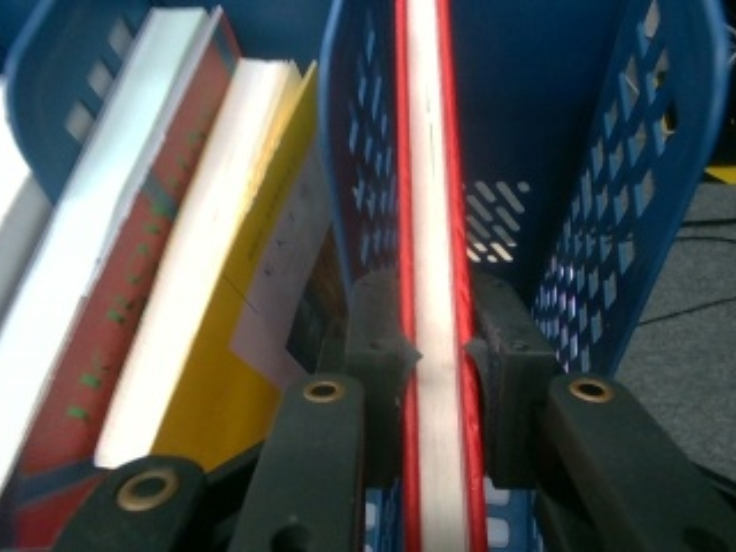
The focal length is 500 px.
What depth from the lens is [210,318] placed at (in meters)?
0.146

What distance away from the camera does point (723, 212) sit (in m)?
1.079

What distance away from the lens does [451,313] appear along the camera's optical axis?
0.088m

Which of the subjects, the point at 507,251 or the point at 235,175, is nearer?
the point at 235,175

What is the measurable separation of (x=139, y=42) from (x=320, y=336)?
14.3 cm

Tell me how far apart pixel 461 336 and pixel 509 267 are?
25.8 centimetres

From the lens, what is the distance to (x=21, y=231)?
13.4 cm

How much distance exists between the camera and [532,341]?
0.078m

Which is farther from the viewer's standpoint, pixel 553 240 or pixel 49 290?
pixel 553 240

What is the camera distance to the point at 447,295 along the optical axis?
3.52 inches

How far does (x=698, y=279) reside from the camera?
1.021 m

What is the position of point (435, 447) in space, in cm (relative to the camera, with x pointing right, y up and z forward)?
(1.1, -2.7, 7.9)

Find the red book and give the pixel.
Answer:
[435, 231]

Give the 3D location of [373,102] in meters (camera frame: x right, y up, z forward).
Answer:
(0.002, 0.054, 0.156)

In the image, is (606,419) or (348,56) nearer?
(606,419)

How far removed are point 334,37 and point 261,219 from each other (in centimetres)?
6.8

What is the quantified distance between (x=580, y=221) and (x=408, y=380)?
15.8 centimetres

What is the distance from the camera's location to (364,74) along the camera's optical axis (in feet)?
0.441

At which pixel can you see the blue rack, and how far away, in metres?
(633,173), 0.146 metres
